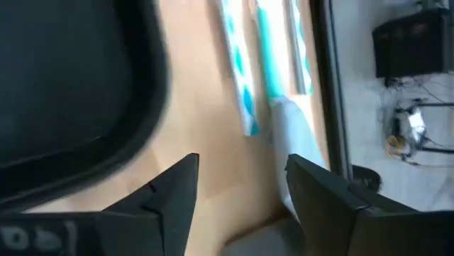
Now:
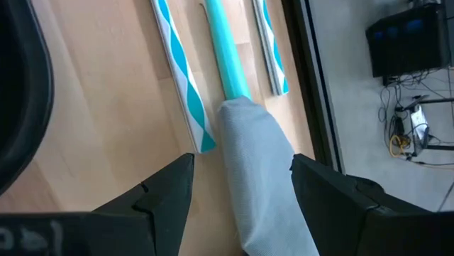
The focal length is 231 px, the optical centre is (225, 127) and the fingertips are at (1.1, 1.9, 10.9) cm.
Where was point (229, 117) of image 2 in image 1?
[275, 112]
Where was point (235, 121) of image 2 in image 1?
[279, 116]
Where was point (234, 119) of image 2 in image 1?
[278, 114]
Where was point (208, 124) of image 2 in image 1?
[256, 115]
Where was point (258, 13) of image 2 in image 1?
[294, 28]
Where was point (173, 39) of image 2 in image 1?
[236, 50]
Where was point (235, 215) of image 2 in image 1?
[278, 183]
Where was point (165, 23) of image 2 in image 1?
[231, 38]
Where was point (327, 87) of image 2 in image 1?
[342, 89]
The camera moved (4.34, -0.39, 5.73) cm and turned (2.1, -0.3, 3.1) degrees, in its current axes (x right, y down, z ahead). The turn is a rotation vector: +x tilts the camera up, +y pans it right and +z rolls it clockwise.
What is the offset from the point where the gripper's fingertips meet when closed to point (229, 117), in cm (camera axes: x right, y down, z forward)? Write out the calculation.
Match in image 1: (275, 112)
Lens distortion: small
With the camera's turn undone = (275, 112) rotated by (-2.1, 0.3, -3.1) degrees = (276, 118)
Parallax in x = 276 − 229 = 47 px
Pixels from centre = 276 − 225 = 51 px
Depth = (focal length × move right − pixels from centre × move ahead) / parallax = (231 × 4.34 − 51 × 5.73) / 47 = (1002.54 − 292.23) / 47 = 710.31 / 47 = 15.1 cm
Right of the camera = (x − centre x) × depth / focal length = (229 − 225) × 15.1 / 231 = 0.3 cm
Down from the camera = (y − centre y) × depth / focal length = (117 − 127) × 15.1 / 231 = -0.7 cm
Offset = (right, down, depth) − fingertips = (0.3, -0.7, 15.1) − (1.1, 1.9, 10.9) = (-0.8, -2.6, 4.2) cm
Between the fingers? no
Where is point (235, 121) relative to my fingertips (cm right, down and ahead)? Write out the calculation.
Match in image 1: (279, 116)
Lens distortion: small
With the camera's turn undone = (279, 116) rotated by (-2.1, 0.3, -3.1) degrees = (280, 122)
Parallax in x = 280 − 235 = 45 px
Pixels from centre = 280 − 225 = 55 px
Depth = (focal length × move right − pixels from centre × move ahead) / parallax = (231 × 4.34 − 55 × 5.73) / 45 = (1002.54 − 315.15) / 45 = 687.39 / 45 = 15.3 cm
Right of the camera = (x − centre x) × depth / focal length = (235 − 225) × 15.3 / 231 = 0.7 cm
Down from the camera = (y − centre y) × depth / focal length = (121 − 127) × 15.3 / 231 = -0.4 cm
Offset = (right, down, depth) − fingertips = (0.7, -0.4, 15.3) − (1.1, 1.9, 10.9) = (-0.4, -2.3, 4.4) cm
Between the fingers? no
